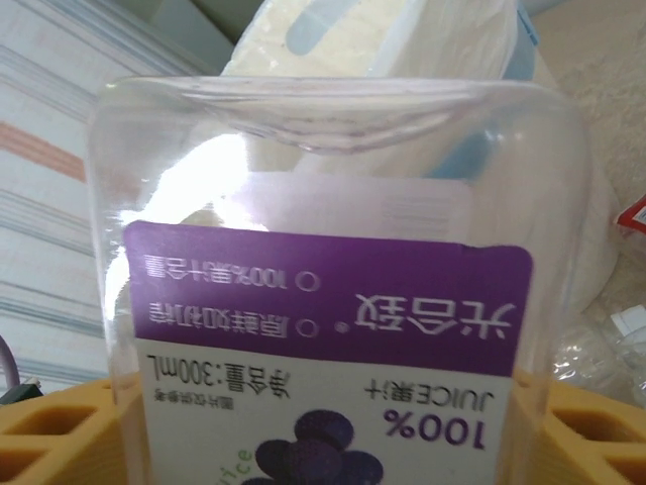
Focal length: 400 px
### Give the depth of the bin near (333, 40) relative to the camera. Give it in cm.
Roughly 36.4 centimeters

### Is the distance from the camera to the spot at (611, 100) greater than the distance to the spot at (136, 30)? Answer yes or no.
No

### What depth does the camera see the spot at (297, 254) at (cm)?
Roughly 5.5 centimeters

### am i right that the spot at (60, 126) is further from camera than the spot at (199, 111)
Answer yes or no.
Yes

### I'd like the distance from the camera to the spot at (83, 85). Give it in cm.
Roughly 61.5 centimeters

### Distance, the bin near (333, 40) to the spot at (136, 30) (cm)?
Roughly 46.9 centimeters

### the depth at the spot at (43, 170) (cm)?
Roughly 58.2 centimeters

